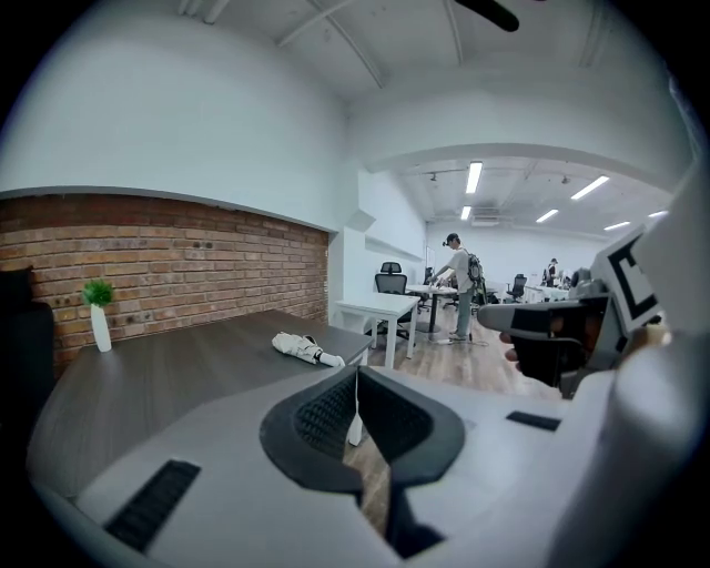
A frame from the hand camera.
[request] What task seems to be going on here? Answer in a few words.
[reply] Picking up a folded umbrella
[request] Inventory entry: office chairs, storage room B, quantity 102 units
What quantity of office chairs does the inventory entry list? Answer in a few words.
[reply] 102 units
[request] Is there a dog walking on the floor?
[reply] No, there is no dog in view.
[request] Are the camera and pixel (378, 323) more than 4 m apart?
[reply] No
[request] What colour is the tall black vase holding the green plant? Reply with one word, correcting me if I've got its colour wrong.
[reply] White
